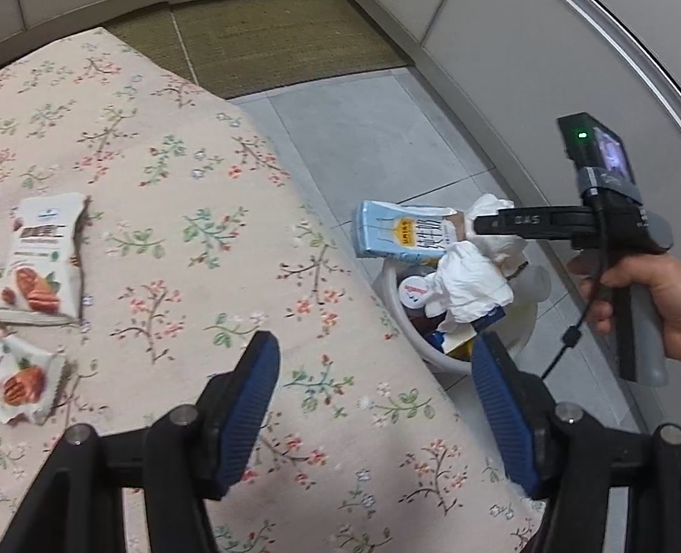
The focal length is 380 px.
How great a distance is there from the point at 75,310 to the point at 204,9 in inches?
32.88

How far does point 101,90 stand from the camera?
277 millimetres

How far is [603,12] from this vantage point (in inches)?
13.21

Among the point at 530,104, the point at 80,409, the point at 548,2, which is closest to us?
the point at 80,409

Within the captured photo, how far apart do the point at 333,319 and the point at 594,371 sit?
60.6 cm

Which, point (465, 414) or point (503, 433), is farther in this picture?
point (465, 414)

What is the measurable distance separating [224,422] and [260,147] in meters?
0.26

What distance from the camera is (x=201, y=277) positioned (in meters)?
0.24

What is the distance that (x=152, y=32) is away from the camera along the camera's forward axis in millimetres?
642

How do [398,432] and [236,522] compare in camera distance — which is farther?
[398,432]

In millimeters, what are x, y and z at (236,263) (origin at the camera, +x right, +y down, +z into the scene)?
(-70, -8, 253)

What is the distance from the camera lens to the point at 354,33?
2.550ft

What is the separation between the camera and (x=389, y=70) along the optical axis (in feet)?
2.47

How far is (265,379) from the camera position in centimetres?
10.9

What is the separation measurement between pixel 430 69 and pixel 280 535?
838 mm

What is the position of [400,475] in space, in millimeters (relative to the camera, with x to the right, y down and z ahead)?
(36, 131, 224)

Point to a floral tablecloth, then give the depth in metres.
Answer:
[173, 201], 0.257 metres

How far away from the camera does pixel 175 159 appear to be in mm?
270
